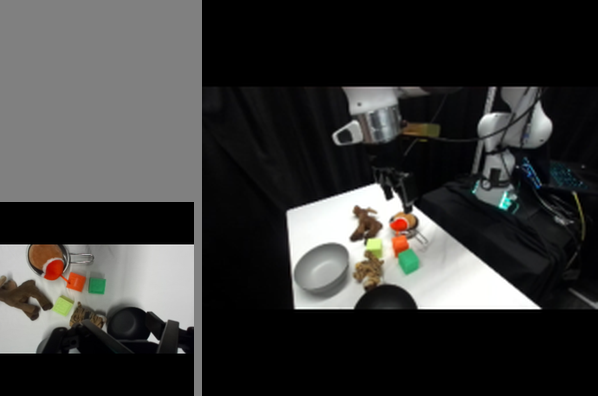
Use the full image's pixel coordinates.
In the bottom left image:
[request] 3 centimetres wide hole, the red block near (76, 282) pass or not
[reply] No.
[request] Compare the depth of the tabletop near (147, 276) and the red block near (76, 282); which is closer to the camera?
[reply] Going with the red block.
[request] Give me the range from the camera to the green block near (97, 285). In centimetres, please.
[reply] About 38.2 centimetres from the camera.
